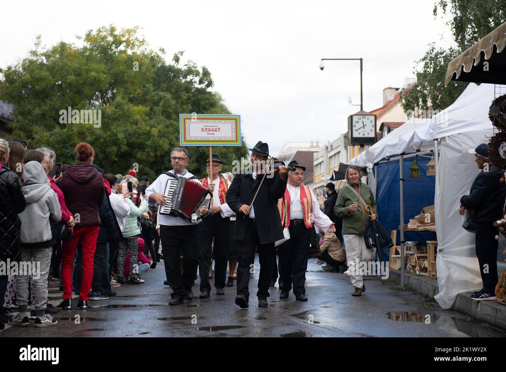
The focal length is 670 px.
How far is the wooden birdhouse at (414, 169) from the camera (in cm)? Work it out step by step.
Edges: (414, 159), (414, 178)
True size ≈ 38.9 cm
Size in pixels = 178 − 159 = 19 px
Depth = focal length × true size / size in pixels = 670 × 38.9 / 19 = 1371.7 cm
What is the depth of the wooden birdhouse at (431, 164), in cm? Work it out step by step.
Edges: (431, 156), (432, 176)
True size ≈ 40.1 cm
Size in pixels = √((432 − 431)² + (176 − 156)²) = 20 px
Depth = focal length × true size / size in pixels = 670 × 40.1 / 20 = 1343.3 cm
